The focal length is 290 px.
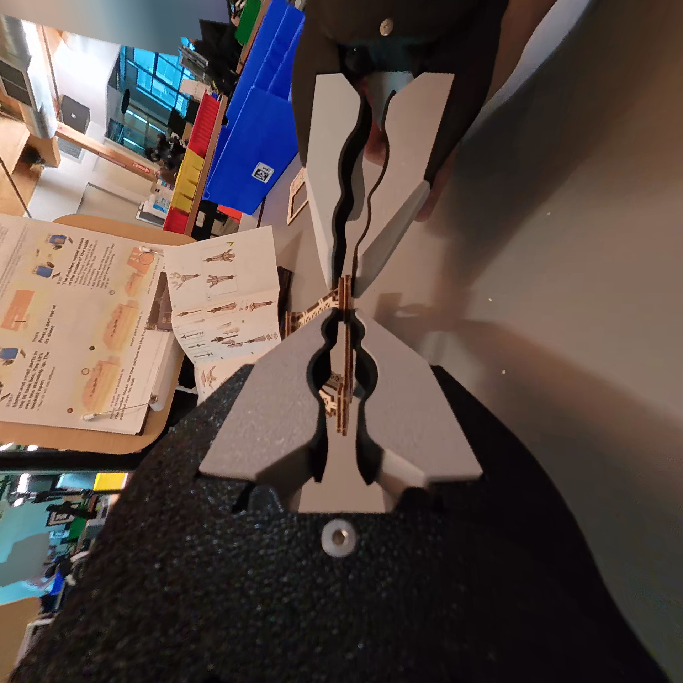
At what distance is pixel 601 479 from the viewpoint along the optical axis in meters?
0.11

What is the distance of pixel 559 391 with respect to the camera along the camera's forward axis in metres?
0.12

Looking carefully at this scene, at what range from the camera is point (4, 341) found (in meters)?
0.39

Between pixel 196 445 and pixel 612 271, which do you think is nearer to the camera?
pixel 196 445

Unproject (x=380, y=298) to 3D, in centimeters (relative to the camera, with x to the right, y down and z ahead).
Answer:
(3.2, -3.5, 23.4)

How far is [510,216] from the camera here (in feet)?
0.53

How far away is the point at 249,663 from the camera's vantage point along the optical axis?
38 mm

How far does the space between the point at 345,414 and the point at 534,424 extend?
0.09 m

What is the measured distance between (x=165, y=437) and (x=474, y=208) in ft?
0.66

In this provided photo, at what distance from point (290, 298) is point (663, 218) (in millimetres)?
330

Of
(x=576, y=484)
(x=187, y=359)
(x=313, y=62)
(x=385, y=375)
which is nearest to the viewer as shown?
(x=385, y=375)

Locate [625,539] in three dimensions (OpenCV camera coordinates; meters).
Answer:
(0.099, 0.069, 0.100)

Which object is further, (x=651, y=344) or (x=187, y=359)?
(x=187, y=359)

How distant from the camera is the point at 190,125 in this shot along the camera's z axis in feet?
12.98

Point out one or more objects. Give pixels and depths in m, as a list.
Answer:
- open instructions (221, 303): 0.388 m

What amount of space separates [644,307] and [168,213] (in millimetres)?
2053

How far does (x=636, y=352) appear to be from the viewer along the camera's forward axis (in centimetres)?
10.9

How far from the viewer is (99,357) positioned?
40.6cm
